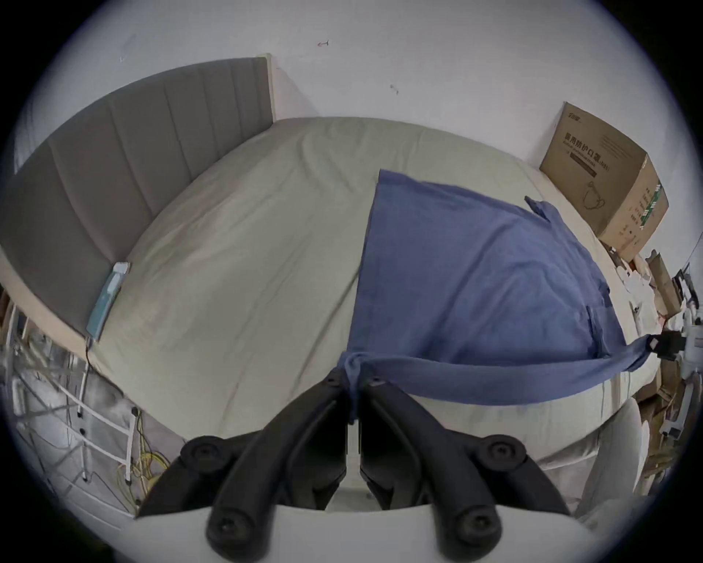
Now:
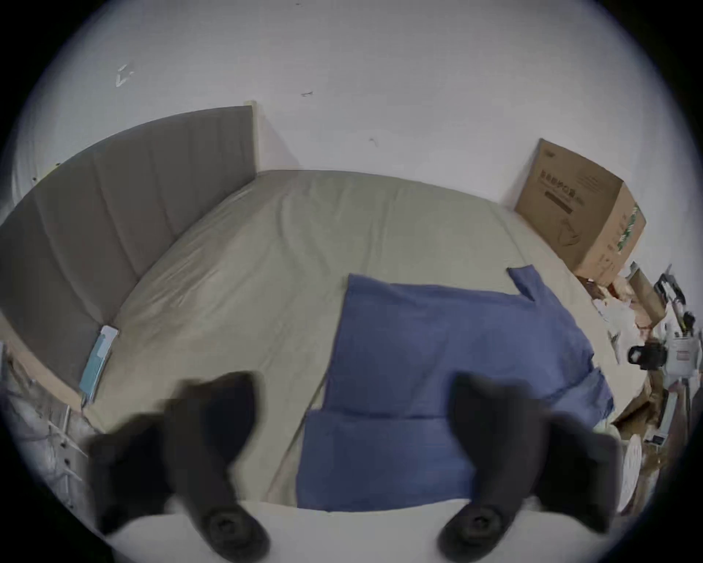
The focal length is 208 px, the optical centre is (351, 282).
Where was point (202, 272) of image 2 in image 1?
[220, 199]
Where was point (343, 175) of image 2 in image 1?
[364, 120]
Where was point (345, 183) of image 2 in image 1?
[366, 126]
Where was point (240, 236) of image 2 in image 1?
[259, 168]
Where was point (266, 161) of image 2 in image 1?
[282, 110]
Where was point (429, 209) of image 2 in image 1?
[453, 151]
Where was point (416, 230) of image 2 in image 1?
[441, 165]
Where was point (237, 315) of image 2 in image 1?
[257, 229]
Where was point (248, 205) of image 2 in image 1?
[266, 144]
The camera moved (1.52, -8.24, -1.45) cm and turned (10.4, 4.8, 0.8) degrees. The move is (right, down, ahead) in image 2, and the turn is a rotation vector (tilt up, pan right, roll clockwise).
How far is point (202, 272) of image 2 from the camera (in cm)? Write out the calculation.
Match in image 1: (220, 199)
Lens distortion: too large to triangulate
Depth by eye ~ 37.0 cm
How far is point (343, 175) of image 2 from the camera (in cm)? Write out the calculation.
Match in image 1: (364, 120)
Lens distortion: too large to triangulate
Depth by eye ~ 88.1 cm
